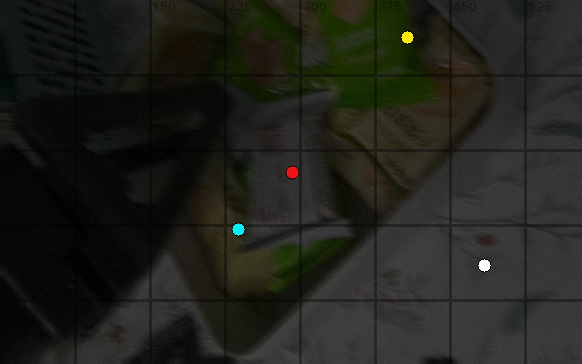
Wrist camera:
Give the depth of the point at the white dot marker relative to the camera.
23.7 centimetres
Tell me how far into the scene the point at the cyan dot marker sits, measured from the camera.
25.8 centimetres
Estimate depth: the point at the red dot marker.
24.4 centimetres
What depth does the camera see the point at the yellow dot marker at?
20.0 centimetres
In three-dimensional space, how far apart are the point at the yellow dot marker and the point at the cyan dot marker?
12.6 centimetres
